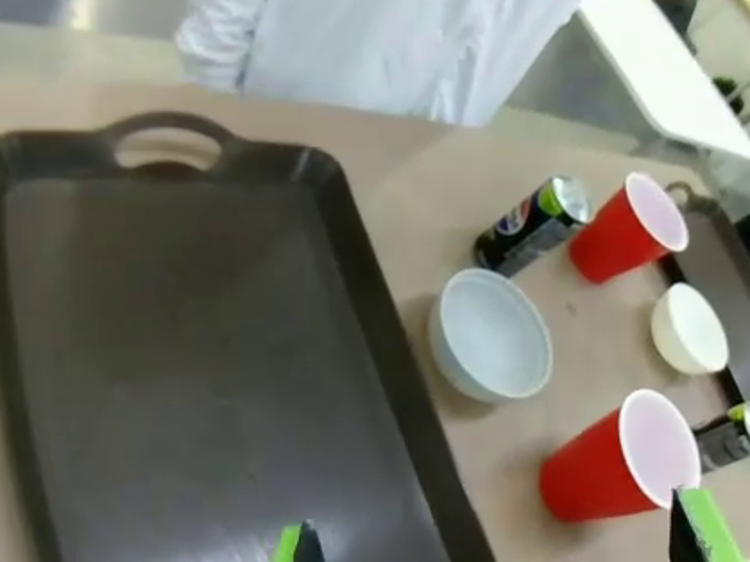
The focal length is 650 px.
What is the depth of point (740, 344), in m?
0.900
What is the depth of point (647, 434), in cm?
47.9
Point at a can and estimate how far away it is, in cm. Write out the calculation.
Location: (557, 208)
Endpoints: (516, 207), (548, 247)
Span in pixels = sqrt((548 - 516)^2 + (247 - 207)^2) = 51 px
Physical span ≈ 4.6 cm
Distance from the camera = focal length * physical span / span in pixels = 650 * 4.6 / 51 = 58.6 cm
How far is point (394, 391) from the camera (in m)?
0.467
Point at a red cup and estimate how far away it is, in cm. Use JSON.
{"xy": [639, 226], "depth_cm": 65.7}
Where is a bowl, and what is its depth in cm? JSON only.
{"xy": [489, 337], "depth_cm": 55.7}
